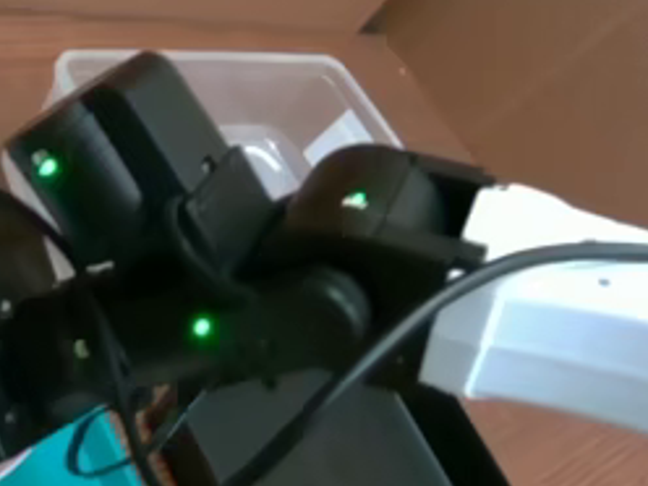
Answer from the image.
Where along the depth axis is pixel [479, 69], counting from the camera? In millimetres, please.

About 1088 mm.

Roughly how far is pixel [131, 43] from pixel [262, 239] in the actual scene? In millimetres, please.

Roughly 521 mm.

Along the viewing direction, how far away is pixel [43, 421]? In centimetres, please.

Around 35.4 cm.

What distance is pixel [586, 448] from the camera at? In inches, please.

Depth: 34.6 in.

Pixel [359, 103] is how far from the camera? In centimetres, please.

Maybe 76.1 cm.

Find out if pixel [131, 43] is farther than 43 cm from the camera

yes

